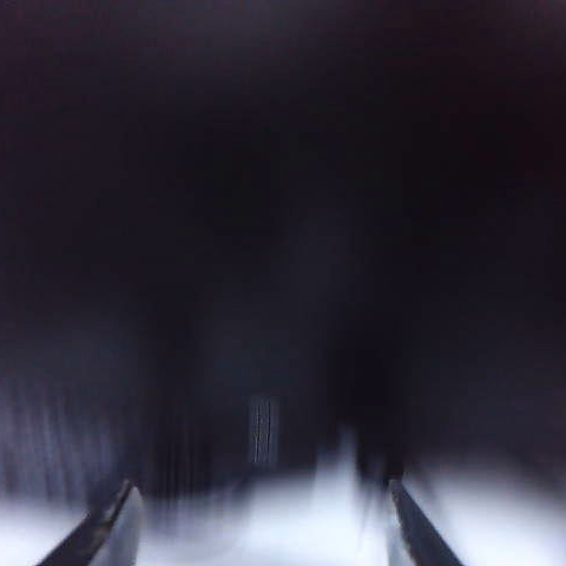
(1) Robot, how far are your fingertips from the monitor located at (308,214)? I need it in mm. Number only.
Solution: 237
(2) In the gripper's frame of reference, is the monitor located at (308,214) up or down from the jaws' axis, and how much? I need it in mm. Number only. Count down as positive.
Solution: 51
